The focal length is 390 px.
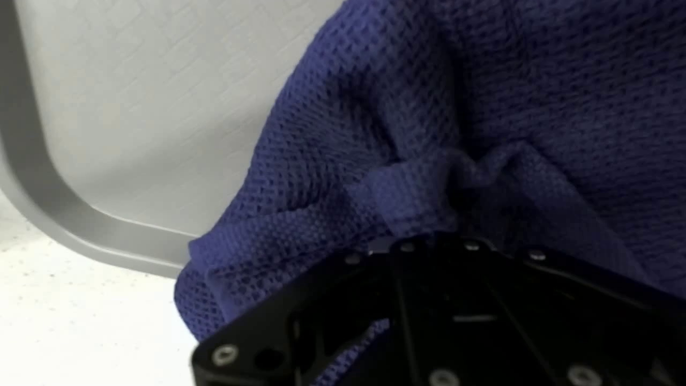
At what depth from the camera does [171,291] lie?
0.239m

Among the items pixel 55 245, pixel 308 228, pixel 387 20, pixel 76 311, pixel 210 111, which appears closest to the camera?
pixel 387 20

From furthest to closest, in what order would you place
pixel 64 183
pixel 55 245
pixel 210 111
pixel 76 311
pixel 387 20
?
pixel 76 311 > pixel 55 245 > pixel 64 183 > pixel 210 111 > pixel 387 20

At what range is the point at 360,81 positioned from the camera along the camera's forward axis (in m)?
0.129

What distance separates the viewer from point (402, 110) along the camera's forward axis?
0.132 m

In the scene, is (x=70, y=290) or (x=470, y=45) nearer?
(x=470, y=45)

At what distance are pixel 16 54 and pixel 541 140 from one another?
0.724 ft

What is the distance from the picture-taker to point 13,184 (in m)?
0.188

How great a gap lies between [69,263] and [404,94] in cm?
22.8

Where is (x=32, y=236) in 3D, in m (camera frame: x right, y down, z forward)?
(-0.182, 0.028, 0.228)

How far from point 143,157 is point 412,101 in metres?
0.136

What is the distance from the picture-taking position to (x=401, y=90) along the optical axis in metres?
0.128

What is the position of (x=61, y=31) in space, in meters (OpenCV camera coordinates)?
(-0.119, -0.066, 0.164)

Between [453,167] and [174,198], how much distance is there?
141 millimetres

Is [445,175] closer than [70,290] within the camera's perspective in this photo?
Yes

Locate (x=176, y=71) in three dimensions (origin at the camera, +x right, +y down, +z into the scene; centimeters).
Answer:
(-7.3, -5.0, 16.7)

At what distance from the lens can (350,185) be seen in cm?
15.1

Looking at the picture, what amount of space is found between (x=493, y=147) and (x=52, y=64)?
0.630 feet

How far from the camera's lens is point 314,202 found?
151 mm

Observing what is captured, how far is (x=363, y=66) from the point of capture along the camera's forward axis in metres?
0.125

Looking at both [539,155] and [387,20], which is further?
[539,155]

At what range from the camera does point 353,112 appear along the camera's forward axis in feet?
0.442

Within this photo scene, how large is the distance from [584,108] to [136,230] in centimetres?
21.9
